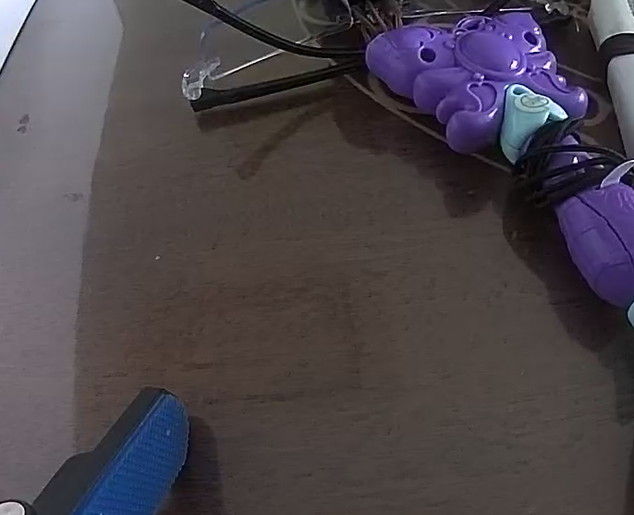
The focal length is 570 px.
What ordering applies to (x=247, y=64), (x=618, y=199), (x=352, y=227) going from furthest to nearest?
(x=247, y=64) → (x=352, y=227) → (x=618, y=199)

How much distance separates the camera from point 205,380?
0.134 meters

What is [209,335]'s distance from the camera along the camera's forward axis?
0.462 feet

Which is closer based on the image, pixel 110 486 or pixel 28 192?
pixel 110 486

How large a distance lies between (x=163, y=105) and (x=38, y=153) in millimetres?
51

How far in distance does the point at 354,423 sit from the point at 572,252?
65mm

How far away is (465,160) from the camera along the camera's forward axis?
0.159 metres

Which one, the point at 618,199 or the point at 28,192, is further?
the point at 28,192

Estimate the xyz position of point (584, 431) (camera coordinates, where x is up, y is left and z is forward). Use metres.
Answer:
(-0.039, -0.058, 0.112)

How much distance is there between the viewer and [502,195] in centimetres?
15.0

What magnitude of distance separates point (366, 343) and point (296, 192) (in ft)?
0.168

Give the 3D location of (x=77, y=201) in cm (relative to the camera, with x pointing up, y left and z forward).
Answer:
(1.7, 7.9, 17.3)

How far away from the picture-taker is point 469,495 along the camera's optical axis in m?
0.109

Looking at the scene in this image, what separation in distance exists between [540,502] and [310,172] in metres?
0.108

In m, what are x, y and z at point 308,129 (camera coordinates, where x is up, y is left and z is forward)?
(0.039, 0.003, 0.174)

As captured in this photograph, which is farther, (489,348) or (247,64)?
(247,64)

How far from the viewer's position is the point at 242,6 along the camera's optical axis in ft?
0.696

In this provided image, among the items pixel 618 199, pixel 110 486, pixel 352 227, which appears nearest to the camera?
pixel 110 486

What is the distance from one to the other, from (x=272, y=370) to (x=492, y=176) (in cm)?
8.1

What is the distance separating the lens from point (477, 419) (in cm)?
11.8

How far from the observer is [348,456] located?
0.386ft

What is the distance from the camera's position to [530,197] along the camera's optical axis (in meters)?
0.139

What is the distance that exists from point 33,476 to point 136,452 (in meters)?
0.054
